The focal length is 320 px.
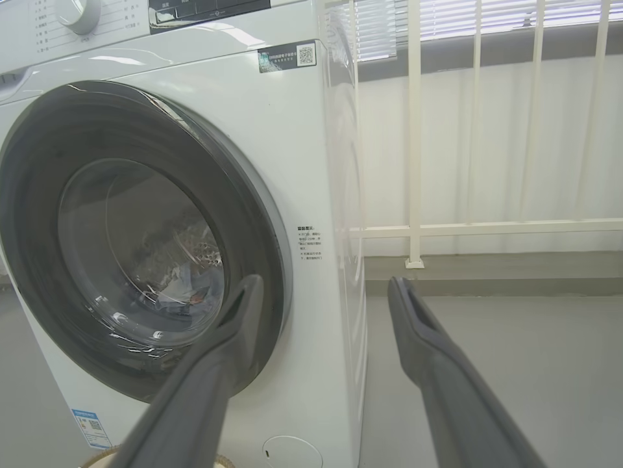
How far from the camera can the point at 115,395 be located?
0.56 metres

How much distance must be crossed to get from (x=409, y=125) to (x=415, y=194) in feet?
0.74

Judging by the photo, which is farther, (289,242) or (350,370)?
(350,370)

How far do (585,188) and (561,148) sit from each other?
6.09 inches

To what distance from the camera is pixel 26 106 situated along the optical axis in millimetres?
426

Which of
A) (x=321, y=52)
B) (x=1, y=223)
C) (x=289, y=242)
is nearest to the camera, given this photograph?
(x=321, y=52)

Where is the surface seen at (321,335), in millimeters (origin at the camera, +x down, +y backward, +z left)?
(135, -429, -14)

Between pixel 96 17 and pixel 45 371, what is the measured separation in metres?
1.03

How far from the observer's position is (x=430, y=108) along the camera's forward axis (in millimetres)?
1019

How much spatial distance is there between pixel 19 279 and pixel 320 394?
490 mm

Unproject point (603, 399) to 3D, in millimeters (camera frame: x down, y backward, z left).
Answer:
(332, -608, -586)

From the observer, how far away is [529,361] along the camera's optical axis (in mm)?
742

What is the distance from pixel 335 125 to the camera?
0.38m

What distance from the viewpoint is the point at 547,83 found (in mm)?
916

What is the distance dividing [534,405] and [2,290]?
2260 mm

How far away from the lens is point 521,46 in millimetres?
895

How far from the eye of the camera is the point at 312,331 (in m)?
0.43

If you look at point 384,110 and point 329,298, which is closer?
point 329,298

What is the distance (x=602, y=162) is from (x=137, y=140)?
1.25 meters

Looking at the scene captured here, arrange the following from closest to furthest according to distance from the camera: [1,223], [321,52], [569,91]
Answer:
[321,52] → [1,223] → [569,91]

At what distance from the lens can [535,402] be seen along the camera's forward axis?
0.63 metres

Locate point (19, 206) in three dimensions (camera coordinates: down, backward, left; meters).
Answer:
(-0.040, -0.451, 0.421)
